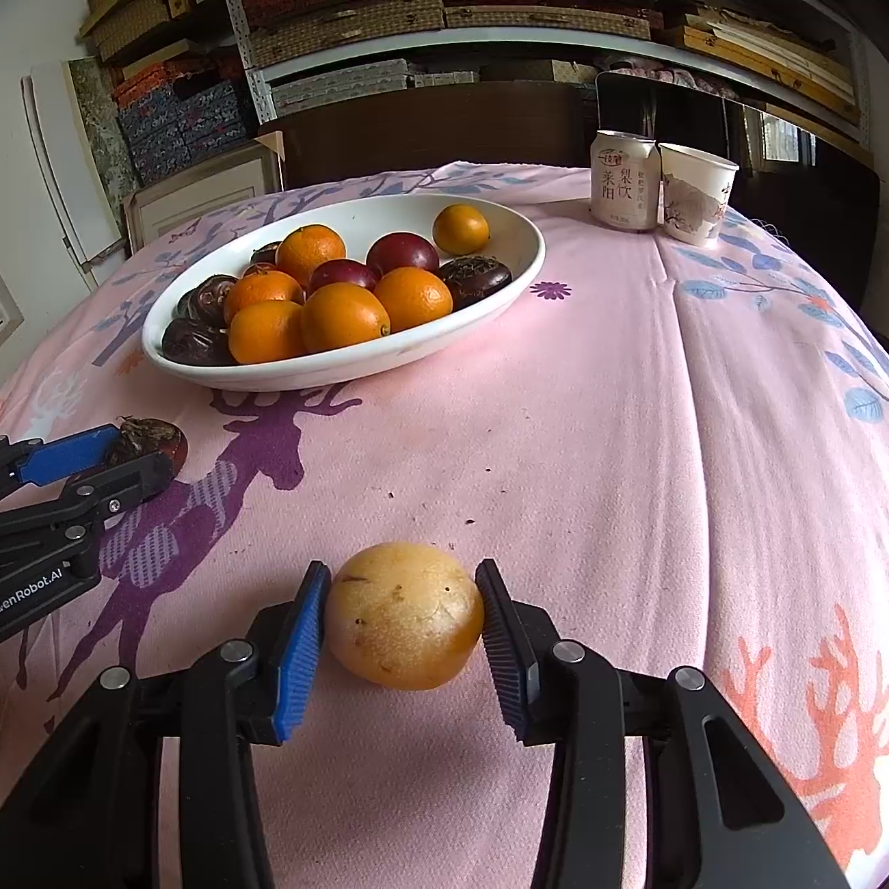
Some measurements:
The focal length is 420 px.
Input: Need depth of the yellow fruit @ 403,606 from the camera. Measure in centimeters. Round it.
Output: 10 cm.
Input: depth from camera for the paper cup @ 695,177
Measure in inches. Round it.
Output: 8 in.
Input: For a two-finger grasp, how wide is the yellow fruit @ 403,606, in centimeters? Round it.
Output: 4 cm.
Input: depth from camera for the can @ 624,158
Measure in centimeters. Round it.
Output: 24 cm.
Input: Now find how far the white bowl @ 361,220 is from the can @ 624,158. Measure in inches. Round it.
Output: 9 in.
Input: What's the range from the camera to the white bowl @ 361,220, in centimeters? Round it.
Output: 32 cm.
